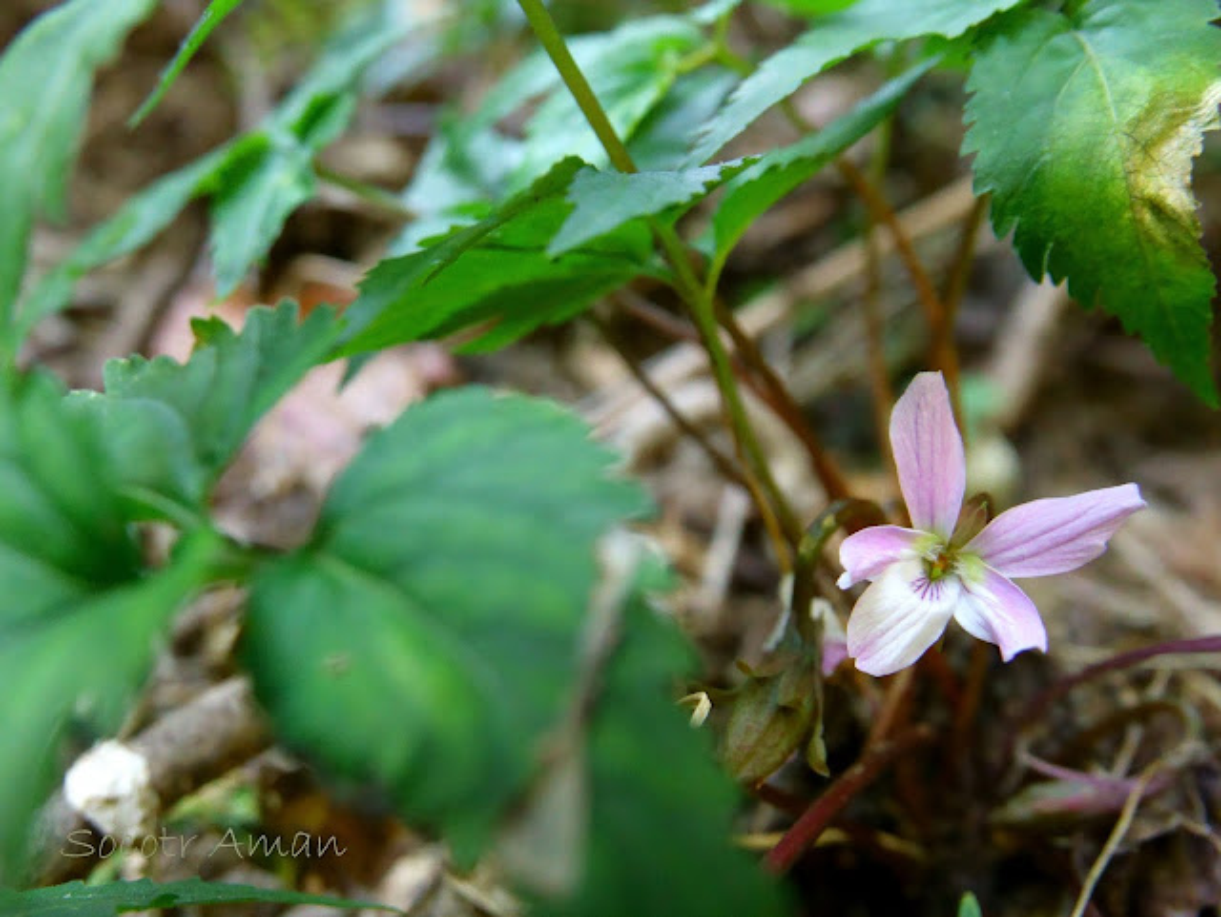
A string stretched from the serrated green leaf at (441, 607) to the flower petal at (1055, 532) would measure 2 inches.
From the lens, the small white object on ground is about 5 inches away.
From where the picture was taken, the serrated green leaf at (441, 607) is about 3 inches away.
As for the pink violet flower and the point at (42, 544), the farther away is the pink violet flower.
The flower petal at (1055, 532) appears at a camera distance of 4 inches.
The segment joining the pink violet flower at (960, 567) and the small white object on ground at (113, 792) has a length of 3 inches.
